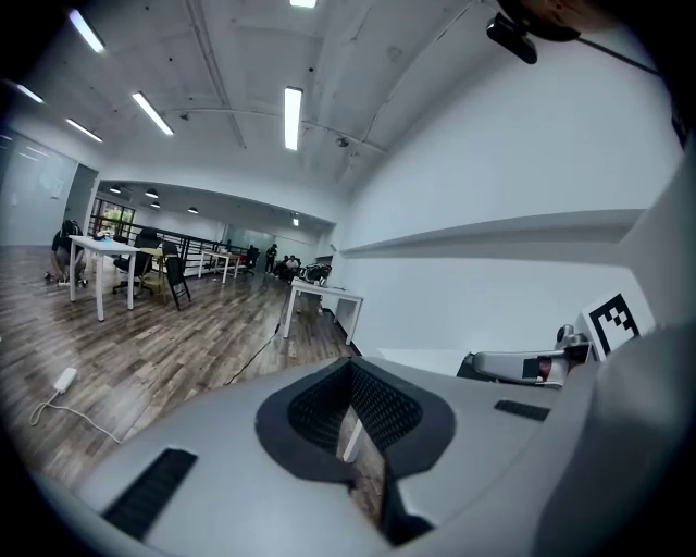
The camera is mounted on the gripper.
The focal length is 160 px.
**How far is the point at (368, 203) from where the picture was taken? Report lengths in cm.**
~273.5 cm

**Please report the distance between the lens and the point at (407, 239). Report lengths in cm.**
~159.3 cm

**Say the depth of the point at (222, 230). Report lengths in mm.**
~4358 mm

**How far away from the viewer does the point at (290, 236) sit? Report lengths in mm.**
~5068 mm

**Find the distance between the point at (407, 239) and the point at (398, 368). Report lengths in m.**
~1.671 m

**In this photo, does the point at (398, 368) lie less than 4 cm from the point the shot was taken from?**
No

